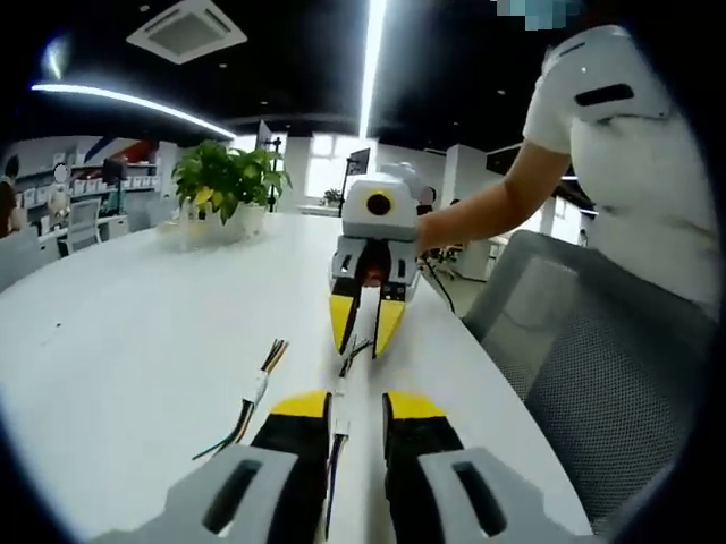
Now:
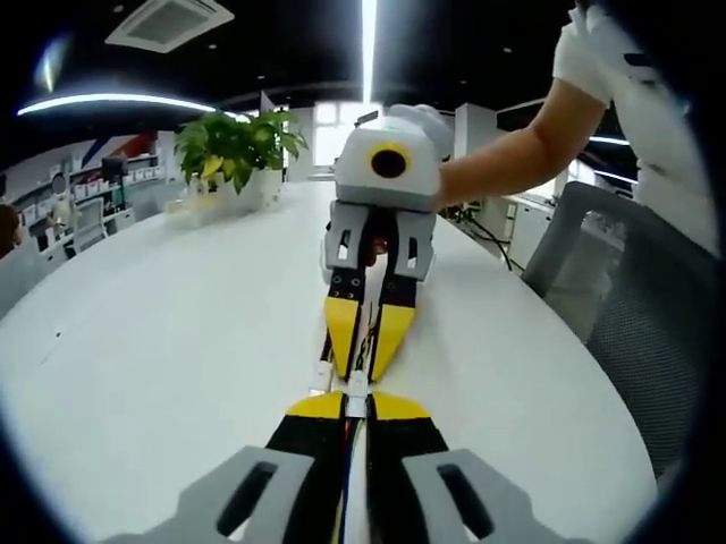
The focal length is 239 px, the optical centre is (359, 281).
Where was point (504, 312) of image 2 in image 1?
[428, 350]
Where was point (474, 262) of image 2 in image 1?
[419, 305]
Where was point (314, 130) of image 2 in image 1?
[309, 161]
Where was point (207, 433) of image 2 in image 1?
[172, 408]
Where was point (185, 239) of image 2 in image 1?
[173, 261]
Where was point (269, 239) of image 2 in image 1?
[244, 272]
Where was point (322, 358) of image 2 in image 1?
[261, 369]
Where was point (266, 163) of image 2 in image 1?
[251, 198]
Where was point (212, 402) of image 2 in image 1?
[180, 389]
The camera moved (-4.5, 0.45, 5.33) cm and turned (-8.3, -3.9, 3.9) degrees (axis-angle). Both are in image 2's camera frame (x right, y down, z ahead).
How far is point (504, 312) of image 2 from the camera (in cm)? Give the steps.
Same point in image 1: (428, 350)
Lens distortion: too large to triangulate
Depth by eye ≈ 20.8 cm
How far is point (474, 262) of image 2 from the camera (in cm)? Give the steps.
Same point in image 1: (419, 305)
Lens distortion: too large to triangulate
Depth by eye ≈ 32.4 cm
